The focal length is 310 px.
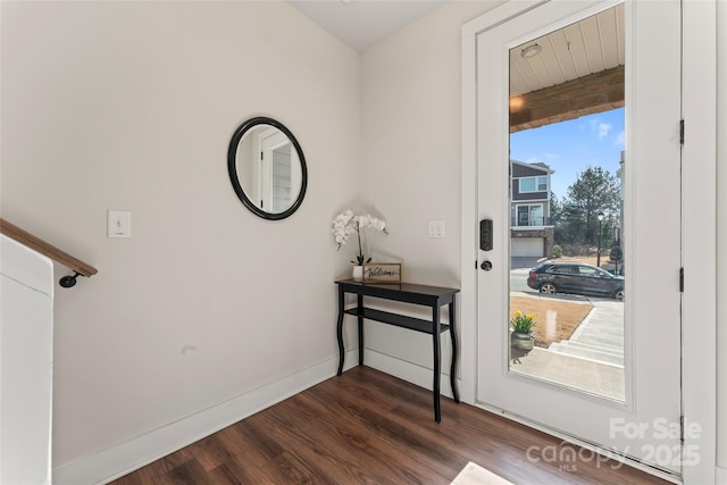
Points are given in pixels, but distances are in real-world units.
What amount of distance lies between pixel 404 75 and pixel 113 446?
9.07 ft

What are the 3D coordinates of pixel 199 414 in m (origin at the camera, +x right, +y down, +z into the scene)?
(-0.89, 0.93, 1.65)

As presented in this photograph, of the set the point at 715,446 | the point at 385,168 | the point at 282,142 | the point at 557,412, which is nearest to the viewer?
the point at 715,446

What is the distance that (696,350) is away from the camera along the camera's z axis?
4.17ft

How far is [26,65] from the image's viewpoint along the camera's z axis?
119 cm

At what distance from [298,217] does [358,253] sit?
0.66 metres

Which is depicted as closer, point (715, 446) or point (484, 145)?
point (715, 446)

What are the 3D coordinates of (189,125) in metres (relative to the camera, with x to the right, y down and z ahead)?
(-0.92, -0.62, 1.62)

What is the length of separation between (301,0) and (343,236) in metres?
1.62

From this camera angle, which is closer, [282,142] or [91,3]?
[91,3]

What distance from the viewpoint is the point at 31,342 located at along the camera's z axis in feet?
1.80

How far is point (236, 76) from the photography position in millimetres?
1815

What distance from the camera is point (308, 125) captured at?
2209 mm

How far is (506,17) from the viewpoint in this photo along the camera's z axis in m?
1.77

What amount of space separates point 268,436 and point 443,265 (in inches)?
57.2

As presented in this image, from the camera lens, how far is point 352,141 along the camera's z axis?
2.55 m

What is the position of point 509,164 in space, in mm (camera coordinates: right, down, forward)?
(863, -463, 1808)

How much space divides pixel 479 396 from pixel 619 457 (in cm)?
68

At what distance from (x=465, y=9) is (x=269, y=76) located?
1321 millimetres

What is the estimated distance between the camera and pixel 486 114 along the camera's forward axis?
1865 mm

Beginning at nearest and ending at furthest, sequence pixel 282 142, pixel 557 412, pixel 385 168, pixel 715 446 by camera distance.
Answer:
pixel 715 446 < pixel 557 412 < pixel 282 142 < pixel 385 168

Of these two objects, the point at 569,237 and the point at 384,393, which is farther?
the point at 384,393

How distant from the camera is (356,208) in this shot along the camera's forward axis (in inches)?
101
